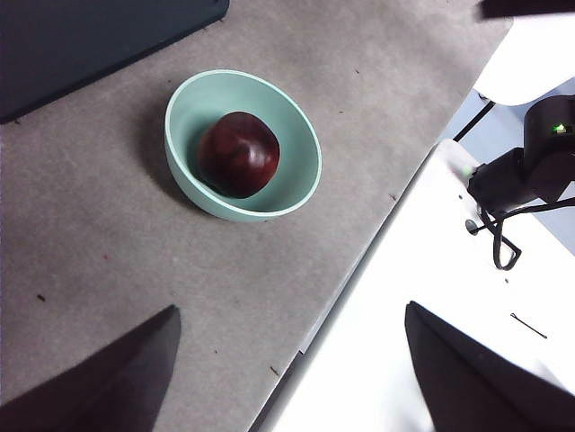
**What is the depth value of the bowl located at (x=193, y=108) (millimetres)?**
~314 millimeters

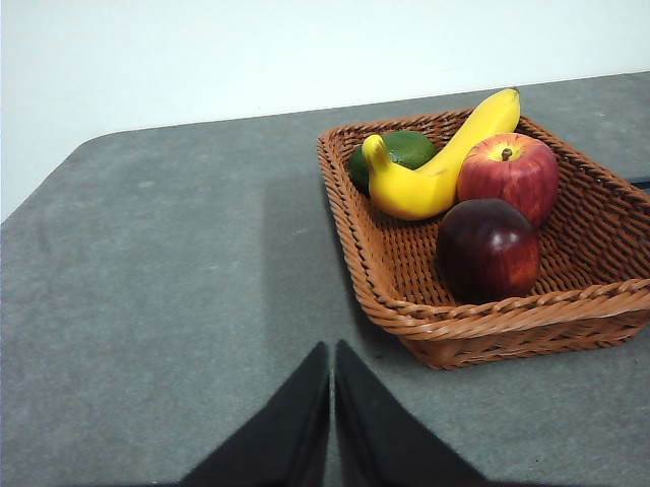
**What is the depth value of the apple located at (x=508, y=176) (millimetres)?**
~314 millimeters

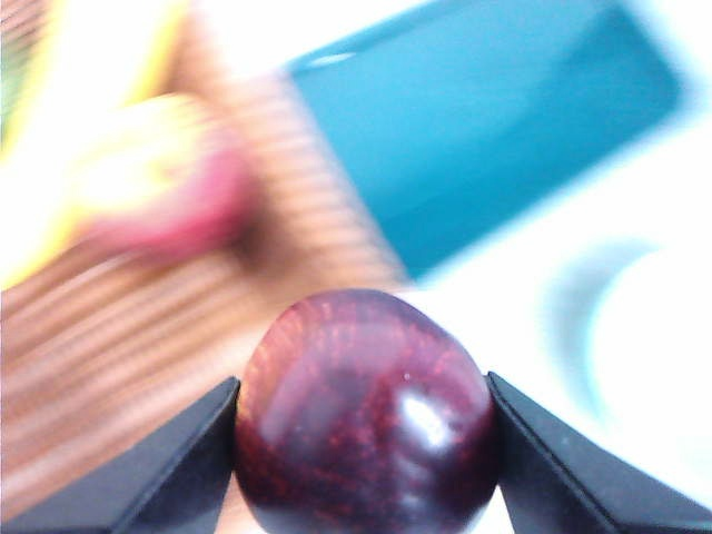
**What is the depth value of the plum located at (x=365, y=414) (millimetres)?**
~97 millimeters

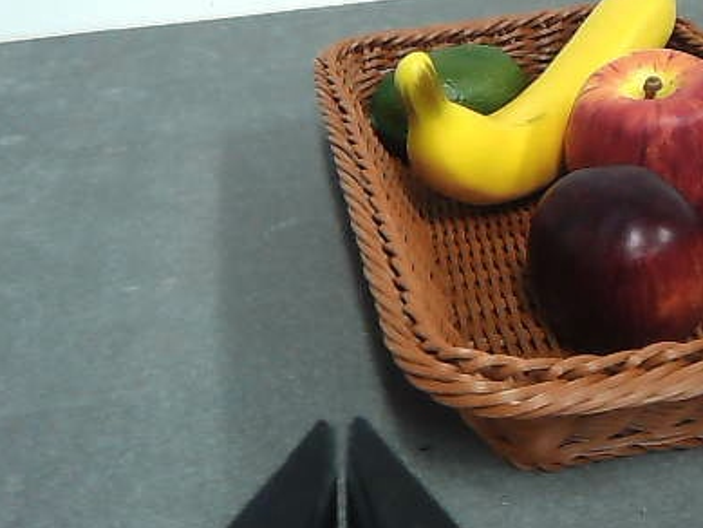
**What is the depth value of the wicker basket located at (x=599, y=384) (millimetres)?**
~212 millimeters

